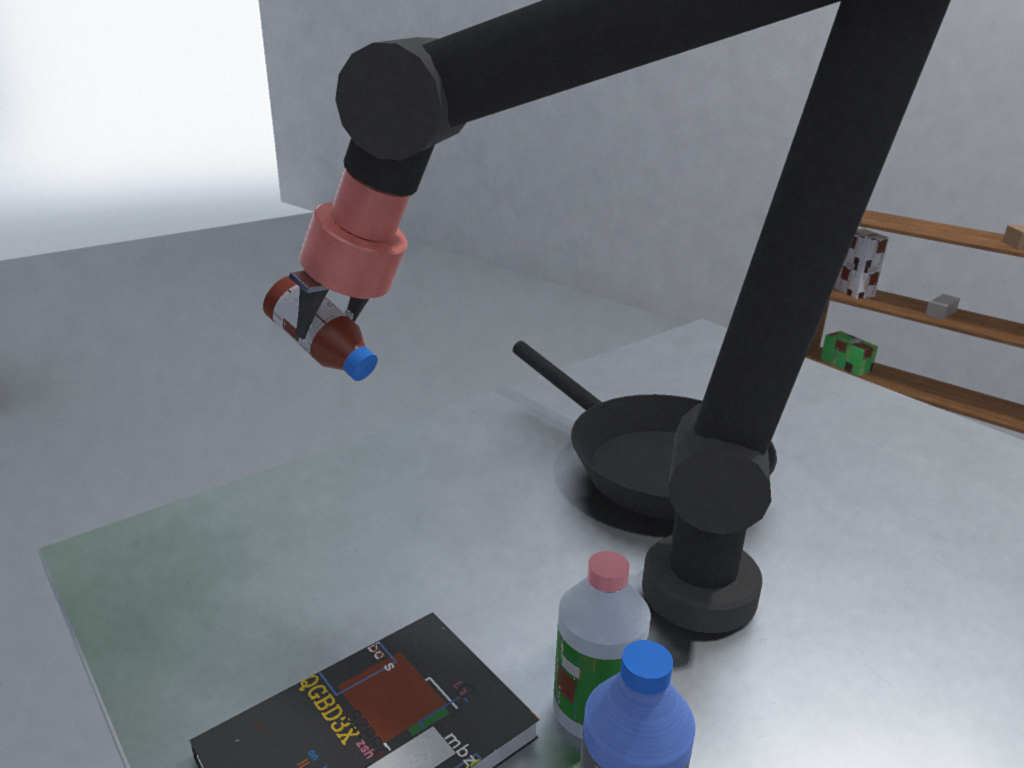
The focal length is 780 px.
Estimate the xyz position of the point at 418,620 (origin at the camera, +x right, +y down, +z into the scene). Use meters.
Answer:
(-0.082, 0.208, 0.684)

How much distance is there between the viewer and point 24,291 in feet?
12.412

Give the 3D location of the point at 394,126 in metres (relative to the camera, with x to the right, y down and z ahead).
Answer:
(-0.088, -0.193, 0.582)

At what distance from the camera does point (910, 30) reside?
486mm

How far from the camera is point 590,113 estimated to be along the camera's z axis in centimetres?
355.9

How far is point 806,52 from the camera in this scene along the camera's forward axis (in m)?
2.862

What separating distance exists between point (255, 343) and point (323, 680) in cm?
285.0

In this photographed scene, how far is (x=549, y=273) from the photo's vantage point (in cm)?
404.0

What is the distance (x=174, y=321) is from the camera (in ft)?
11.425

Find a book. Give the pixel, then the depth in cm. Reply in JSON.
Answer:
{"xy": [381, 712], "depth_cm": 59.6}

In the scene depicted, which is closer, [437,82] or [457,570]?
[437,82]

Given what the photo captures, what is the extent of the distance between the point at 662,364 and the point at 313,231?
0.703 metres

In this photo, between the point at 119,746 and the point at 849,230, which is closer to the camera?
the point at 849,230

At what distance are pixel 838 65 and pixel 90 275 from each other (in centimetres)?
425.3

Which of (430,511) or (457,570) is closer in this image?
(457,570)

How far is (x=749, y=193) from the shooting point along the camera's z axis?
10.444ft

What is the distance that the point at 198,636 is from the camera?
690mm

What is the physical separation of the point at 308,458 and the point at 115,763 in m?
0.988
